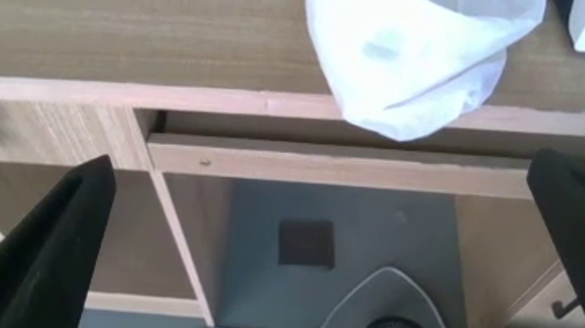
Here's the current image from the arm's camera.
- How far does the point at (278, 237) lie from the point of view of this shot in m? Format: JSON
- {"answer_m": 1.131}
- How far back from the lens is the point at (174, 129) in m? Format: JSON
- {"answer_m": 0.537}
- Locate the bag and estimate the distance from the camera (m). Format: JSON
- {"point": [416, 4], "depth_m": 0.330}
